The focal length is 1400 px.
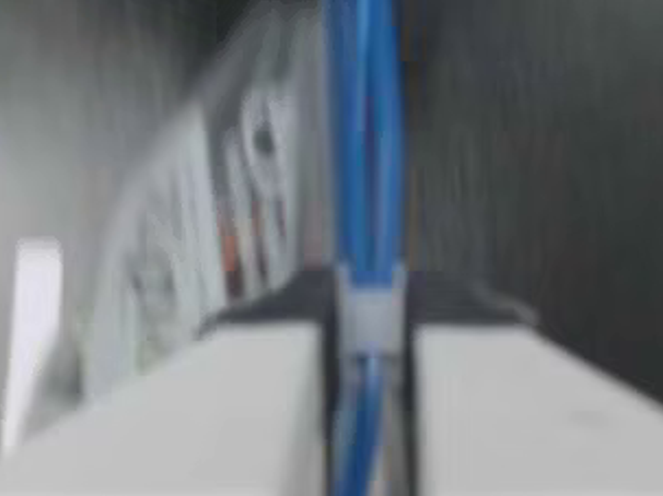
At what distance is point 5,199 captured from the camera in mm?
286

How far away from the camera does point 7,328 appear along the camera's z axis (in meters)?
0.28

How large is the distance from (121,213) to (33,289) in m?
0.02

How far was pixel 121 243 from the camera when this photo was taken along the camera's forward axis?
28.8 cm

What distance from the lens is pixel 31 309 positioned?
11.19 inches

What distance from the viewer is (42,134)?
288 millimetres

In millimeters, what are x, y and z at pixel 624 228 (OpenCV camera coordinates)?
(65, -4, 308)

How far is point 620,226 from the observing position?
30.8 centimetres

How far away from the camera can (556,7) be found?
31.1cm

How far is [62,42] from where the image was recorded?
29.1 centimetres

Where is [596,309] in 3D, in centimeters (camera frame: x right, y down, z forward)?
(5.8, 1.3, 30.5)

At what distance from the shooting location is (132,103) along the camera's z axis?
0.957 feet

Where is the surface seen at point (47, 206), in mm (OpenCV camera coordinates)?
(-58, -9, 287)

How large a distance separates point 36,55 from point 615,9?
0.13 meters
